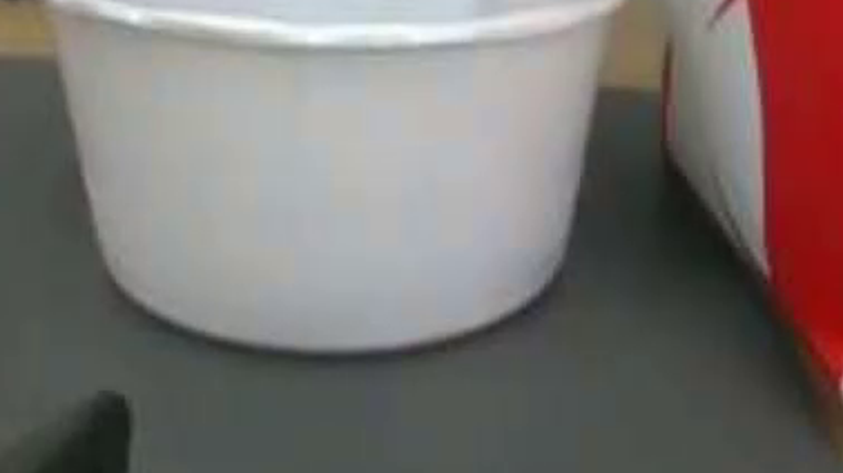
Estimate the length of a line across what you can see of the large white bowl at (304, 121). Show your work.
True size: about 18.3 cm
Edge pixels: (72, 121), (587, 121)
Size in pixels = 587 - 72 = 515 px
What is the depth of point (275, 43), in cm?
31.6
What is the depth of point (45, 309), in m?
0.41
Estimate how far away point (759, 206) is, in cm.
36.9
